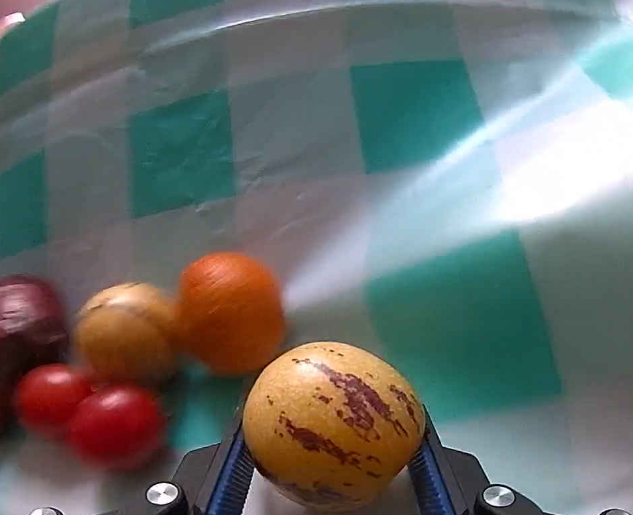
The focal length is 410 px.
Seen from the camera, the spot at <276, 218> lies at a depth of 17.7cm.
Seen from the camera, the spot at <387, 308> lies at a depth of 13.8cm.
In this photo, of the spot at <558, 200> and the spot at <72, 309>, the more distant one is the spot at <72, 309>.
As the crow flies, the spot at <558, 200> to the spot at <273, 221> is 11.3cm.
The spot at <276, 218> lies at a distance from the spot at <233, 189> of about 2.5cm.
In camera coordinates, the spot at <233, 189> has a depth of 18.1cm.
